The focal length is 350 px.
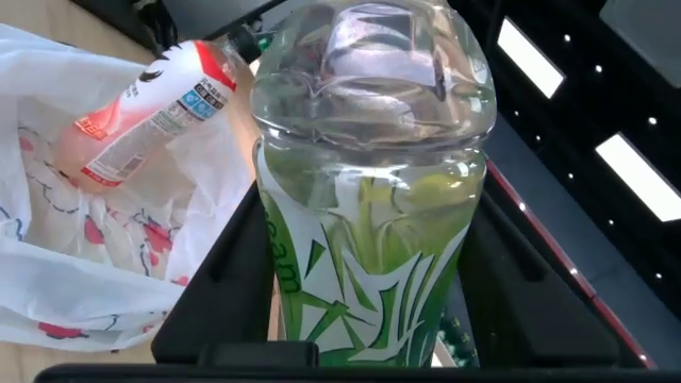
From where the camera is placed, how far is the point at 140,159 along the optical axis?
1.080 feet

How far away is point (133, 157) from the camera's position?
0.322 meters

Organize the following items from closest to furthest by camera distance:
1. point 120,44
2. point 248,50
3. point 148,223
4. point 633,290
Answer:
1. point 248,50
2. point 148,223
3. point 120,44
4. point 633,290

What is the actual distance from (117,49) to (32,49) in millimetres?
334

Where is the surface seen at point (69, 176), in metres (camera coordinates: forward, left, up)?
(0.315, 0.242, 0.014)

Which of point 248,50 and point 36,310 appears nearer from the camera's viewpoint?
point 36,310

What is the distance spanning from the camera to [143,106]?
11.78 inches

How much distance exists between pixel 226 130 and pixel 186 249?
15.0 cm

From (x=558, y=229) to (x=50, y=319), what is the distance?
2.125 m

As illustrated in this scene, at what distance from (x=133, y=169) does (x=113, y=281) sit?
0.125 metres

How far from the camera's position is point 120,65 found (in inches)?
13.03

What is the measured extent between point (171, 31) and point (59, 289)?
0.691 m

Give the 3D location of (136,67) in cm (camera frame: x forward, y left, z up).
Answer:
(34.1, 19.7, 12.2)

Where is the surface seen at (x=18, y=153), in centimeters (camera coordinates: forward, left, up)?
(28.6, 26.2, 3.1)

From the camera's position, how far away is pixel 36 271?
214 mm

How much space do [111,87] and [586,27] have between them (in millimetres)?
3481

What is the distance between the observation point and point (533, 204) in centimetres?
190.9

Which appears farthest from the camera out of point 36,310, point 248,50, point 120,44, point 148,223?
point 120,44

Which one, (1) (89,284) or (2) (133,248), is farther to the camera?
(2) (133,248)

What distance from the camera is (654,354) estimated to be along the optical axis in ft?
5.270

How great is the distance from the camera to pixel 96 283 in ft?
0.786

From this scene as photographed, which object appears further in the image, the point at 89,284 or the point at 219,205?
the point at 219,205

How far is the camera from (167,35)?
0.745 metres
